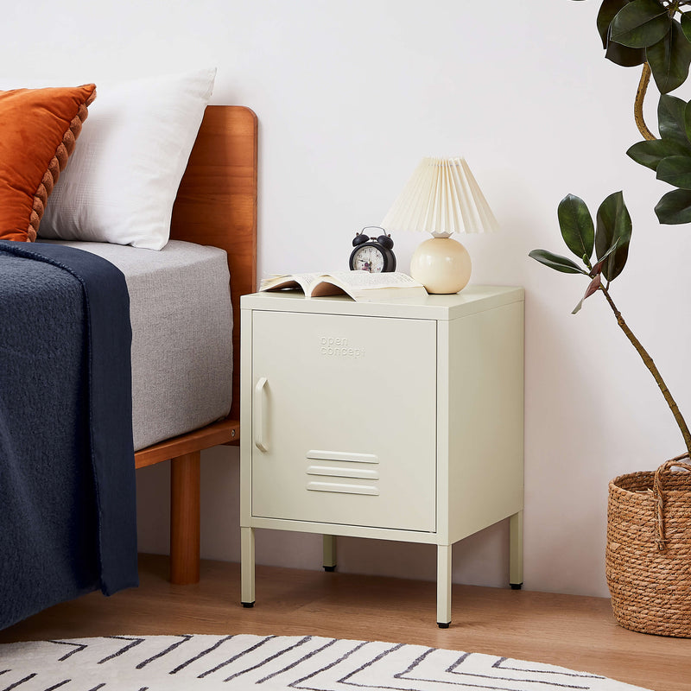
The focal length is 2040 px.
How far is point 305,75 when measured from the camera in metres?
4.35

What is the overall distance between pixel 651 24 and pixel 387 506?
1.10 m

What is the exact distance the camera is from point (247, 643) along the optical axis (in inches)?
138

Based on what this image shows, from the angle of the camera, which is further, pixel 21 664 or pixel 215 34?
pixel 215 34

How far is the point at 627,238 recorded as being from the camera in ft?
11.3

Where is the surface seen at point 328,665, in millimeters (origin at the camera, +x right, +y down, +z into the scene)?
(-27, 521, 3323)

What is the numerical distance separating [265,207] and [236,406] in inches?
17.2

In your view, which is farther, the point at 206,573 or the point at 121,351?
the point at 206,573

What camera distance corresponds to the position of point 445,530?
3643 millimetres

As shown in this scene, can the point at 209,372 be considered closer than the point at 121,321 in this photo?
No

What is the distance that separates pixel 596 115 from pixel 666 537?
90 cm

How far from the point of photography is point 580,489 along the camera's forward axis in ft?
13.5

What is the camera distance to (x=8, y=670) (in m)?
3.25

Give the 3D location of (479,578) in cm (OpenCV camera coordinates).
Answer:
(28, 49, 427)

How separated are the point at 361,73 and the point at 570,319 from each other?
0.69 m

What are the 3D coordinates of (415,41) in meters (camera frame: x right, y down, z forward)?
(0.14, -0.62, 4.19)

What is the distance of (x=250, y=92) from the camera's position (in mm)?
4426

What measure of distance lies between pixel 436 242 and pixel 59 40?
1.30 m

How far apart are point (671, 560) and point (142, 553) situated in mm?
1581

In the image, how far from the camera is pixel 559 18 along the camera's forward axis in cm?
400

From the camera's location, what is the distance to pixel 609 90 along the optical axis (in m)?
3.96
